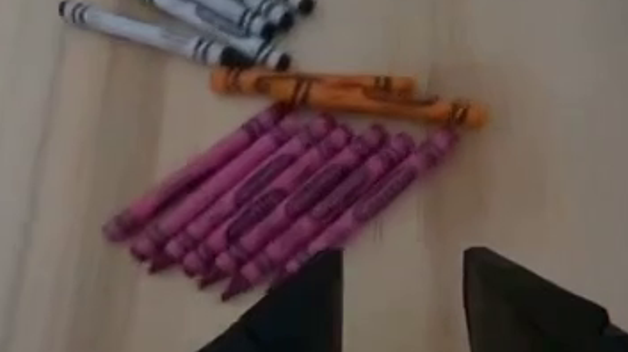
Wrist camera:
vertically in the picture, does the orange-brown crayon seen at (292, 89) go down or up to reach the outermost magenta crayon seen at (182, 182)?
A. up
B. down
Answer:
B.
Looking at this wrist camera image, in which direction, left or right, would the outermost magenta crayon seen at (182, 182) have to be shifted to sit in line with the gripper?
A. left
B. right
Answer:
B.
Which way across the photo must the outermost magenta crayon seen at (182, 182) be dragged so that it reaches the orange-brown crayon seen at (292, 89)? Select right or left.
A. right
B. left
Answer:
A.
